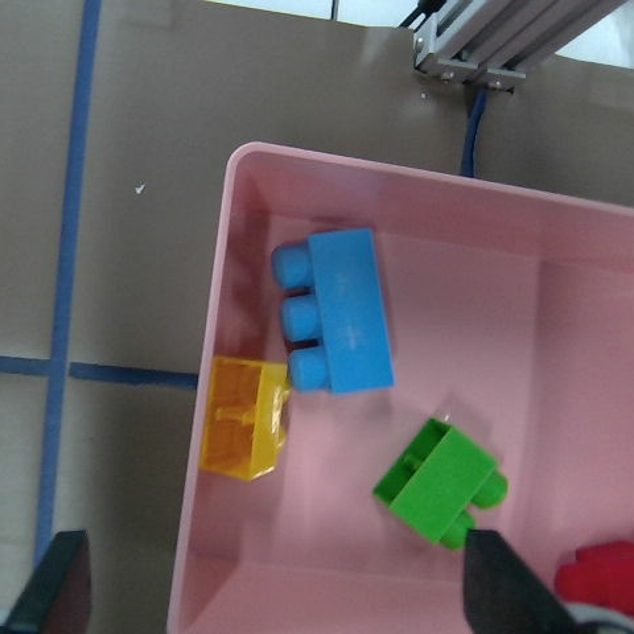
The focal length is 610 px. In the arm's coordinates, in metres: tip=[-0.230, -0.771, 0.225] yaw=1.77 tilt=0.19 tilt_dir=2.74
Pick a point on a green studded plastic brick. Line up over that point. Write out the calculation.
Green studded plastic brick: at (443, 474)
Going straight down, the gripper lands at: (225, 438)
Error right in the picture ≈ 0.127 m
Error up in the picture ≈ -0.027 m
Picture right, in the arm's axes = (cos(yaw), sin(yaw)) = (cos(1.77), sin(1.77)) = (-0.198, 0.980)
Picture up, in the arm's axes = (-sin(yaw), cos(yaw)) = (-0.980, -0.198)
Move = error right × picture right + error up × picture up = 0.127 × (-0.198, 0.980) + (-0.027) × (-0.980, -0.198) = (0.001, 0.130) m
Target = tip + move = (-0.230, -0.771) + (0.001, 0.130) = (-0.229, -0.641) m
Length of the move = √(0.001² + 0.130²) = 0.130 m
Lined up before the move (within 0.02 m)? 0.130 ≥ 0.02, so no
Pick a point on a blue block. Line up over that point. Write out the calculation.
Blue block: at (340, 316)
Going straight down, the gripper lands at: (225, 438)
Error right in the picture ≈ 0.069 m
Error up in the picture ≈ 0.067 m
Picture right, in the arm's axes = (cos(yaw), sin(yaw)) = (cos(1.77), sin(1.77)) = (-0.198, 0.980)
Picture up, in the arm's axes = (-sin(yaw), cos(yaw)) = (-0.980, -0.198)
Move = error right × picture right + error up × picture up = 0.069 × (-0.198, 0.980) + 0.067 × (-0.980, -0.198) = (-0.079, 0.054) m
Target = tip + move = (-0.230, -0.771) + (-0.079, 0.054) = (-0.309, -0.717) m
Length of the move = √((-0.079)² + 0.054²) = 0.096 m
Lined up before the move (within 0.02 m)? 0.096 ≥ 0.02, so no
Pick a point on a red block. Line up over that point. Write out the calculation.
Red block: at (609, 575)
Going straight down, the gripper lands at: (225, 438)
Error right in the picture ≈ 0.241 m
Error up in the picture ≈ -0.098 m
Picture right, in the arm's axes = (cos(yaw), sin(yaw)) = (cos(1.77), sin(1.77)) = (-0.198, 0.980)
Picture up, in the arm's axes = (-sin(yaw), cos(yaw)) = (-0.980, -0.198)
Move = error right × picture right + error up × picture up = 0.241 × (-0.198, 0.980) + (-0.098) × (-0.980, -0.198) = (0.048, 0.256) m
Target = tip + move = (-0.230, -0.771) + (0.048, 0.256) = (-0.182, -0.515) m
Length of the move = √(0.048² + 0.256²) = 0.260 m
Lined up before the move (within 0.02 m)? 0.260 ≥ 0.02, so no
